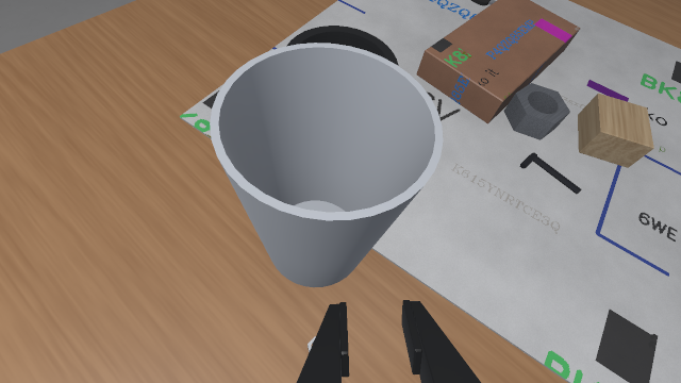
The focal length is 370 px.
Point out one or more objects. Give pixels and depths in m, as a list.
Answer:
- nut (532, 118): 0.286 m
- hex key (550, 171): 0.279 m
- block (614, 131): 0.275 m
- box (496, 54): 0.309 m
- cup (324, 152): 0.208 m

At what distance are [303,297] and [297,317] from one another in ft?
0.039

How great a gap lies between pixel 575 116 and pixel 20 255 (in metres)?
0.415

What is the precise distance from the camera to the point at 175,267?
8.54 inches

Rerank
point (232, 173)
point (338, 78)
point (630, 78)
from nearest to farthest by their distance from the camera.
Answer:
point (232, 173) → point (338, 78) → point (630, 78)

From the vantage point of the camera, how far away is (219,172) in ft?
0.833

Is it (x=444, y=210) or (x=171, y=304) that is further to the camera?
(x=444, y=210)

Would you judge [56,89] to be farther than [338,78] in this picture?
Yes

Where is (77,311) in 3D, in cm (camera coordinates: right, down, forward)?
(-14.3, 6.5, 19.9)

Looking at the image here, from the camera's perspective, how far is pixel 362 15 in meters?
0.363

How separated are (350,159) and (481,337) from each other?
0.423ft

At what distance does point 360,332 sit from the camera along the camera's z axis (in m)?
0.209

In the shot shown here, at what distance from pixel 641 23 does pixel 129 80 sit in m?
0.528

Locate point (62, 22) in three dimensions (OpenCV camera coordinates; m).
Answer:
(-1.053, -0.638, 1.390)

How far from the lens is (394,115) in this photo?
16.7cm

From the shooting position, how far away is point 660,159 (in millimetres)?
302

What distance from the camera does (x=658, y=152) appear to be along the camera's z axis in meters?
0.306

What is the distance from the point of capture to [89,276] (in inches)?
8.25
